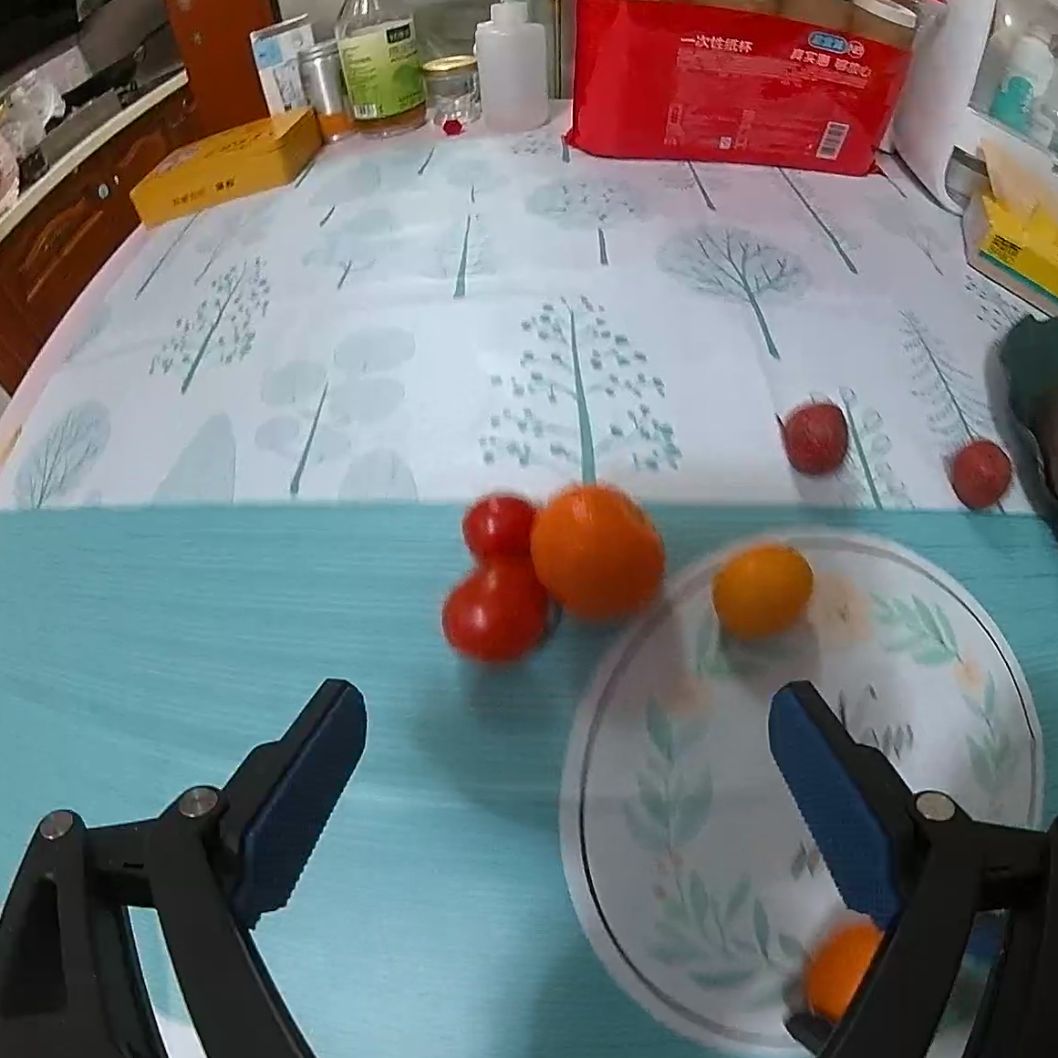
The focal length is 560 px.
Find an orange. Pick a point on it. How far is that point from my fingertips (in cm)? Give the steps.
Where the fingertips would meet: at (559, 682), depth: about 13.1 cm
Orange: at (596, 550), depth: about 16.7 cm
Forward = object depth - fingertip depth = 16.7 - 13.1 = 3.6 cm
Right of the fingertips: about 1.1 cm
Down from the fingertips: about -3.1 cm
Straight-line distance = sqrt(forward^2 + right^2 + down^2) = sqrt(3.6^2 + 1.1^2 + (-3.1)^2) = 4.9 cm
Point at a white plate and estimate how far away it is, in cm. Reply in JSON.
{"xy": [702, 892], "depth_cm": 14.9}
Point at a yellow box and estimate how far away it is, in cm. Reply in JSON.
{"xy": [246, 160], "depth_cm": 35.0}
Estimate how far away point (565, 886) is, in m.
0.15
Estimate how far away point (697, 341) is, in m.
0.26
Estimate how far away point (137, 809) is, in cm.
15.5
